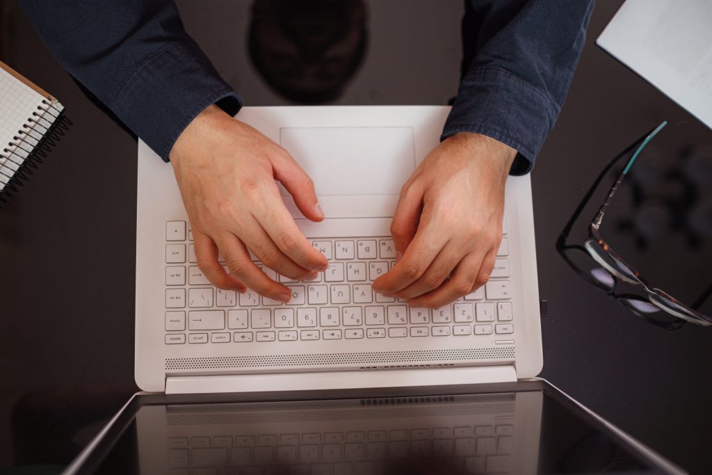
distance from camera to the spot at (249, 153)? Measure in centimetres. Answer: Maybe 47.9 centimetres.
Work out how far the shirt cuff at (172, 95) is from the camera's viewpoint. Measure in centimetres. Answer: Approximately 49.3 centimetres.
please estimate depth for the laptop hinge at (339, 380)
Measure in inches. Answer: About 19.7 inches from the camera.
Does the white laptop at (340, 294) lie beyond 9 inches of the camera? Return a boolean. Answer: true
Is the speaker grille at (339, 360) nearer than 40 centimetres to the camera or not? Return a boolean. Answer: false
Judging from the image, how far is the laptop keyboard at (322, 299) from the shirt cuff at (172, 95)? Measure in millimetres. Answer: The distance is about 207 millimetres.
